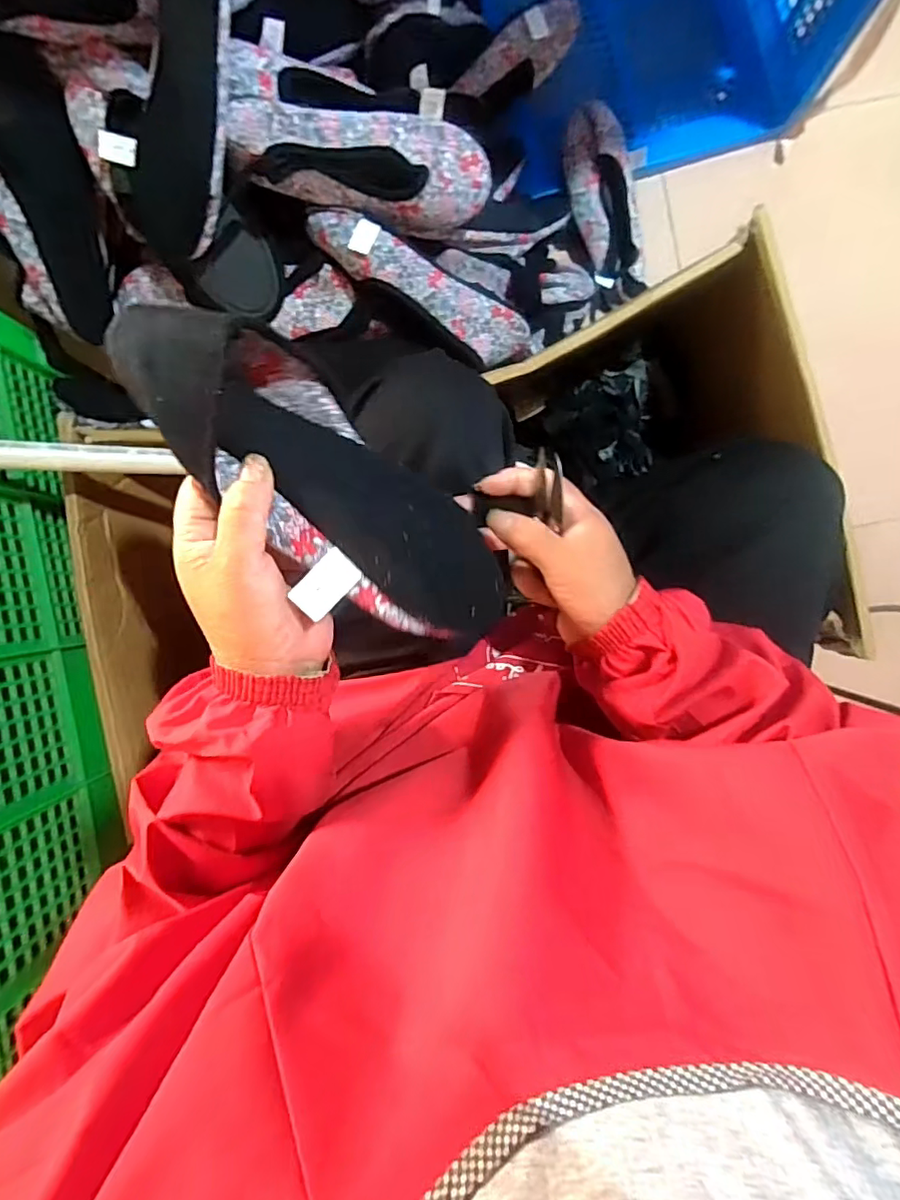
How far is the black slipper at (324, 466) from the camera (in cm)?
32.6
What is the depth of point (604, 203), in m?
0.758
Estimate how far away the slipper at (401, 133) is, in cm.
55.9
